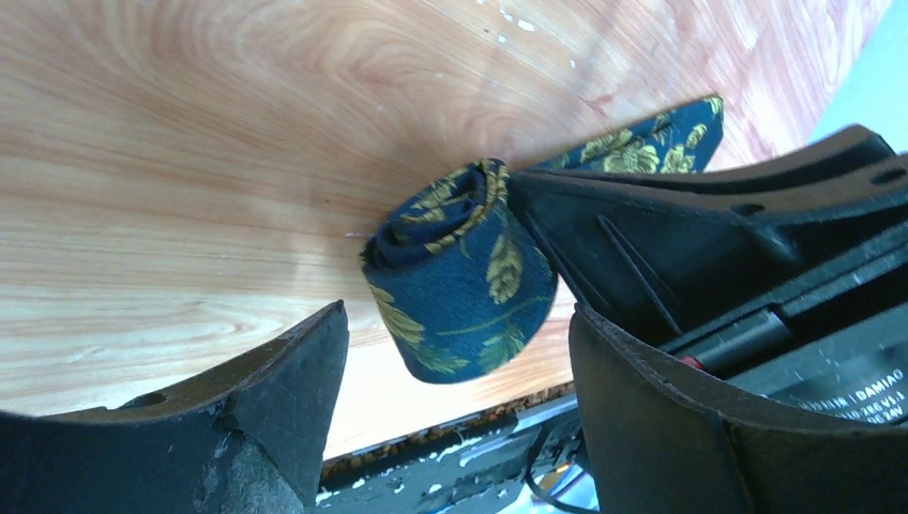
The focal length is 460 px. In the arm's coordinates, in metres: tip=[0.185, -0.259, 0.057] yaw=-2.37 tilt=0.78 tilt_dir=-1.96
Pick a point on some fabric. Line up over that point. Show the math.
Fabric: pixel (462, 278)
Where the gripper would land: (439, 301)
Offset right in the picture ≈ 0.009 m
Offset up in the picture ≈ 0.006 m
Picture right, in the arm's axes = (cos(yaw), sin(yaw)) = (cos(-2.37), sin(-2.37)) = (-0.717, -0.697)
Picture up, in the arm's axes = (-sin(yaw), cos(yaw)) = (0.697, -0.717)
Move = offset right × picture right + offset up × picture up = 0.009 × (-0.717, -0.697) + 0.006 × (0.697, -0.717) = (-0.002, -0.011) m
Goal = tip + move = (0.185, -0.259) + (-0.002, -0.011) = (0.183, -0.270) m
Distance to move = √((-0.002)² + (-0.011)²) = 0.011 m
Lined up before the move (within 0.02 m)? 0.011 < 0.02, so yes
